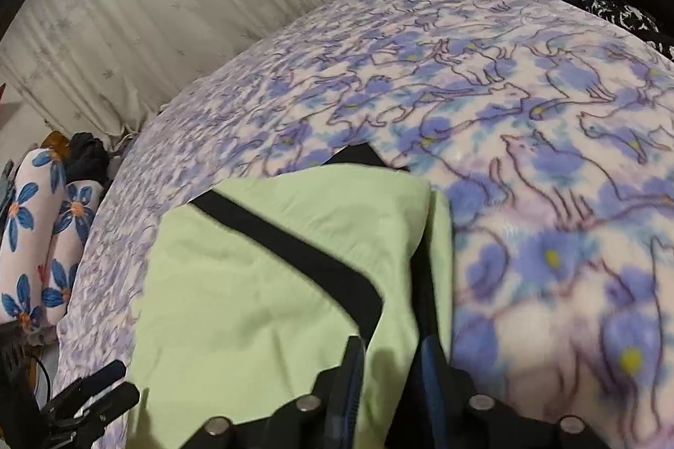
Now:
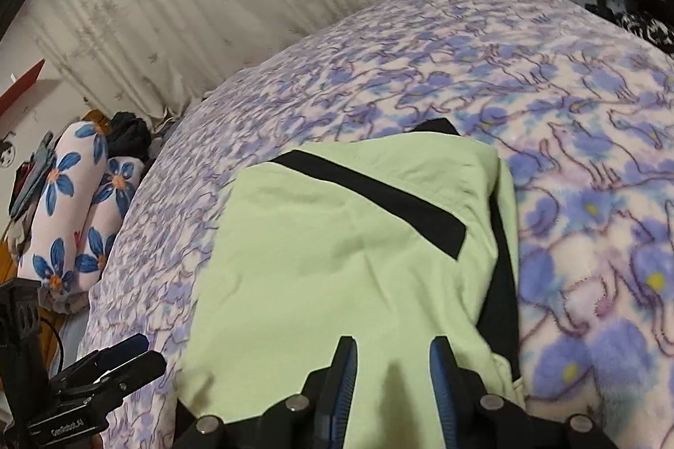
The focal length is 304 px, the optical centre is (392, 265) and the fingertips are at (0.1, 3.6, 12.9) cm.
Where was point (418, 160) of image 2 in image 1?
[331, 206]
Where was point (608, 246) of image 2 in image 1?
[572, 315]
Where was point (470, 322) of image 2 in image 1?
[379, 431]
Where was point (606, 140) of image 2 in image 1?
[575, 154]
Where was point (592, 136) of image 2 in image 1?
[557, 149]
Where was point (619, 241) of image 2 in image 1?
[587, 305]
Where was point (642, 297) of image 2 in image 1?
[610, 384]
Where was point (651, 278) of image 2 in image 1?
[625, 357]
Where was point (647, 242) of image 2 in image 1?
[625, 305]
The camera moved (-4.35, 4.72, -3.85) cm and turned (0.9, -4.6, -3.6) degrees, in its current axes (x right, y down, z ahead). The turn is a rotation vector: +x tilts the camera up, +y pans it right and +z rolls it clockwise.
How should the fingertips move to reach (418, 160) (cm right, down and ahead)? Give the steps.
Same point in image 1: (331, 206)
Lens distortion: small
With the camera's turn undone = (331, 206) rotated by (-0.9, 4.6, 3.6) degrees = (360, 209)
Parallax in x = 360 - 418 = -58 px
Pixels from centre = 360 - 392 = -32 px
Depth = (focal length * move right - pixels from centre * move ahead) / parallax = (304 * (-4.35) - (-32) * (-3.85)) / (-58) = (-1322.4 - 123.2) / (-58) = -1445.6 / (-58) = 24.9 cm
Right of the camera ≈ 2.1 cm
Down from the camera ≈ -8.9 cm
From the fingertips = (right, down, depth) - fingertips = (2.1, -8.9, 24.9) - (0.1, 3.6, 12.9) = (2.0, -12.5, 12.0) cm
Between the fingers? no
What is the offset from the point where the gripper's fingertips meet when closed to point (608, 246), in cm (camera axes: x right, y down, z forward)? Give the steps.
Same point in image 1: (572, 315)
Lens distortion: too large to triangulate
Depth ≈ 16.8 cm
Right of the camera ≈ 14.6 cm
Down from the camera ≈ -1.3 cm
From the fingertips = (right, down, depth) - fingertips = (14.6, -1.3, 16.8) - (0.1, 3.6, 12.9) = (14.5, -4.9, 3.9) cm
Between the fingers? no
